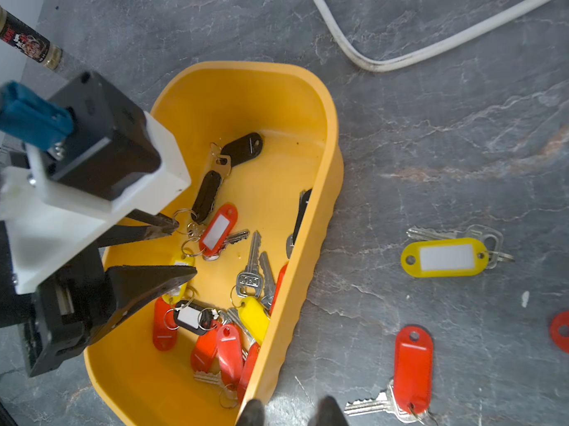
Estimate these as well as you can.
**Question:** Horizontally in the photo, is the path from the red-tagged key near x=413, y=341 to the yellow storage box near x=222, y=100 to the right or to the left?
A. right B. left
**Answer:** B

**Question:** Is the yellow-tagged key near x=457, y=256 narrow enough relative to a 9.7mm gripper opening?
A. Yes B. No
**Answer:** B

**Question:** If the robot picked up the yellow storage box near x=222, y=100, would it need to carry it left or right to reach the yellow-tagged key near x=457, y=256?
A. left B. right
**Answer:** B

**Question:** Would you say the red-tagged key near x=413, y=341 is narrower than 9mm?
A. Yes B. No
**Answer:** B

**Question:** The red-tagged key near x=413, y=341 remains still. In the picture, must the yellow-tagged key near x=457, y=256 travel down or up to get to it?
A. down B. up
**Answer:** A

